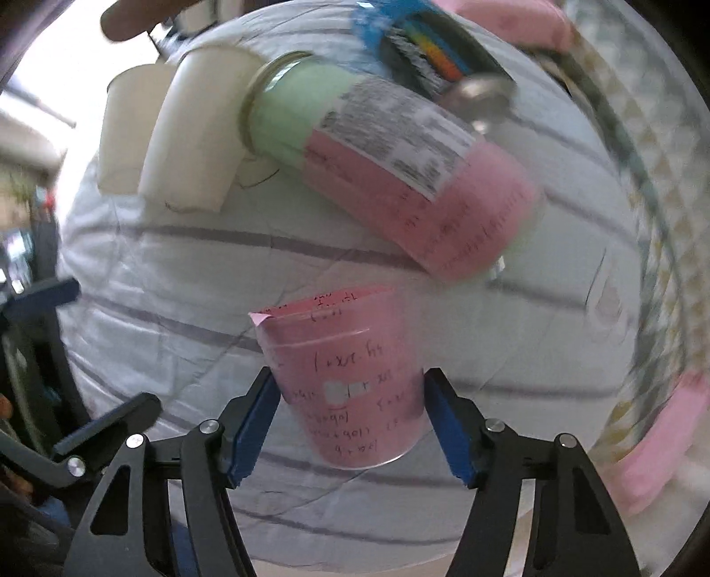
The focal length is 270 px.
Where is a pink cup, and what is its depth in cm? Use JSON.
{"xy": [341, 357], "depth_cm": 9.0}
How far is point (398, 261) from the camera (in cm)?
14.7
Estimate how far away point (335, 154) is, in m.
0.095
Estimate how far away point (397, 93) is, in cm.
8.6
